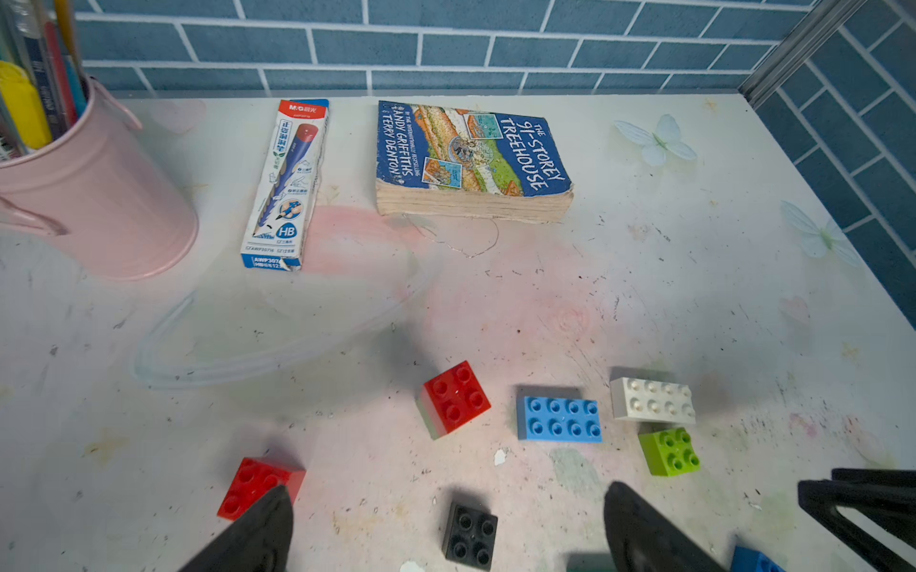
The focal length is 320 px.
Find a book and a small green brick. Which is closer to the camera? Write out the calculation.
Book: pixel (463, 161), depth ~ 33.0 cm
Small green brick: pixel (672, 459), depth ~ 25.7 cm
Comparison: 25.7 < 33.0
Closer: small green brick
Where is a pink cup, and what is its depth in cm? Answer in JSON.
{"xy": [87, 193], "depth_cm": 20.4}
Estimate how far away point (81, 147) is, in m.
0.191
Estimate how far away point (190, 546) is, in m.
0.213
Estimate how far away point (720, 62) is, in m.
0.508
